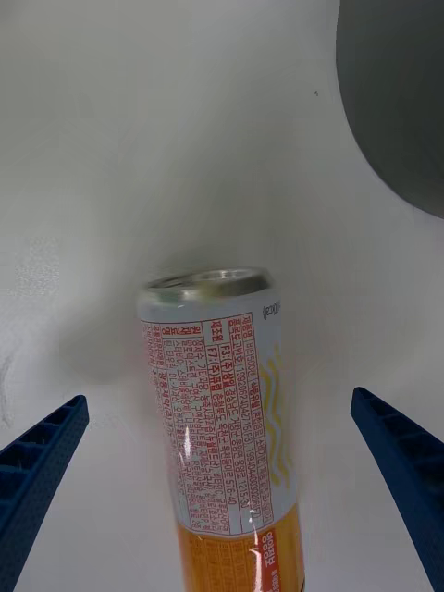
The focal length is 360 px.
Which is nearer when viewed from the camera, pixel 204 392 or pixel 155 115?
pixel 204 392

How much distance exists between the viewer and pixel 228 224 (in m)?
0.161

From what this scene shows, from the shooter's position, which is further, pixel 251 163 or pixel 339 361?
pixel 339 361

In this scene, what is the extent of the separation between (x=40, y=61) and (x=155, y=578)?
0.240 meters

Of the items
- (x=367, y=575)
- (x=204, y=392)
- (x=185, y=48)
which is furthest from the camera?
(x=367, y=575)

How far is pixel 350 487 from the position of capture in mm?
194

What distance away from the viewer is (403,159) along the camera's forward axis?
0.508 ft

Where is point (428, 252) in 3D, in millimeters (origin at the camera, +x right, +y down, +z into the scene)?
(104, -22, 180)

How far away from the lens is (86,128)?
0.145m

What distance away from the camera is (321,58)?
15.7cm

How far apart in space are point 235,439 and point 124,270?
0.273 ft

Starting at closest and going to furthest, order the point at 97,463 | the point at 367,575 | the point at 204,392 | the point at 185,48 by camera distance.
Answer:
the point at 204,392 → the point at 185,48 → the point at 97,463 → the point at 367,575

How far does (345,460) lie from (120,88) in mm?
206

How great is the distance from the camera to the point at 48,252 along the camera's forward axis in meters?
0.149

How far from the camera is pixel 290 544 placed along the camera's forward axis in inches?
5.33

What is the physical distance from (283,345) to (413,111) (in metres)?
0.111

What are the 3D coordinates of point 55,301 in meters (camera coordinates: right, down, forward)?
(-0.070, 0.002, 0.153)

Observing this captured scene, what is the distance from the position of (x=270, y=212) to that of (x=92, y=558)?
185 millimetres

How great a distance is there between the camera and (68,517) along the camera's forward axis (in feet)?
0.554

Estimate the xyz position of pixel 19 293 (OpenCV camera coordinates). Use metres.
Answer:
(-0.084, -0.001, 0.150)

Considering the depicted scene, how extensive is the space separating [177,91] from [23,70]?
0.059 meters

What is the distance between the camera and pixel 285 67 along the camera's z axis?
155 millimetres
